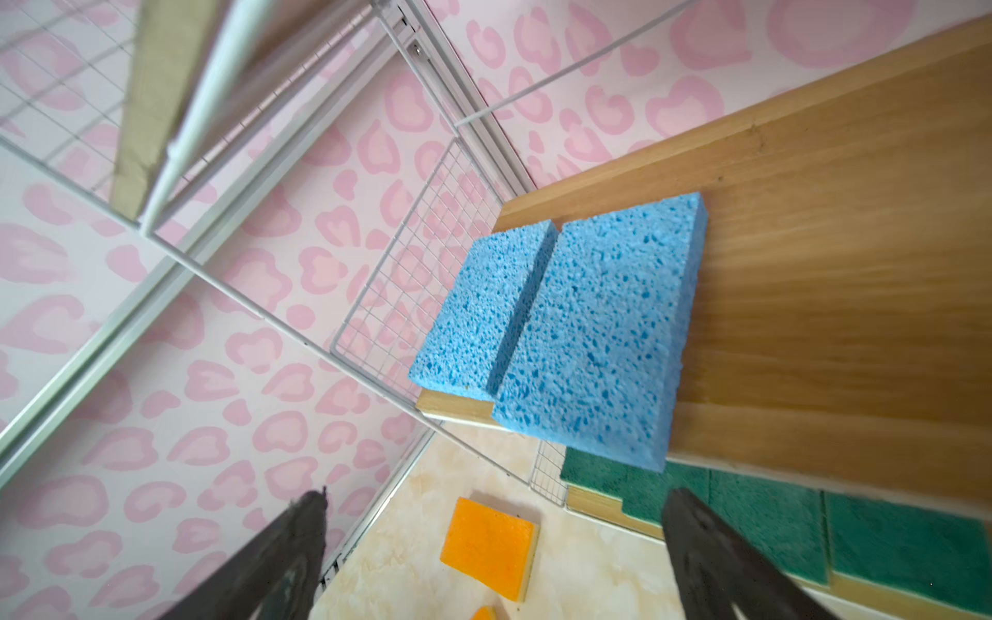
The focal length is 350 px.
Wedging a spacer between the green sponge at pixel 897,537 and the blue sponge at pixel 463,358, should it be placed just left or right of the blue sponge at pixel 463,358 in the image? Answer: Right.
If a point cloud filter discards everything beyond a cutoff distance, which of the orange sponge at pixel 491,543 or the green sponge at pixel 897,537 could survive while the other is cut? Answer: The green sponge.
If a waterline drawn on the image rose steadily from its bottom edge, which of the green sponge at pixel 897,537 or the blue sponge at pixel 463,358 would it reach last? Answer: The blue sponge.
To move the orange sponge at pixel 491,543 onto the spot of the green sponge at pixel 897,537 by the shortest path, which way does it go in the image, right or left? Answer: Right.
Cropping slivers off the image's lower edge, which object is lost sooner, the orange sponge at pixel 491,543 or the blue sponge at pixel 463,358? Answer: The orange sponge.
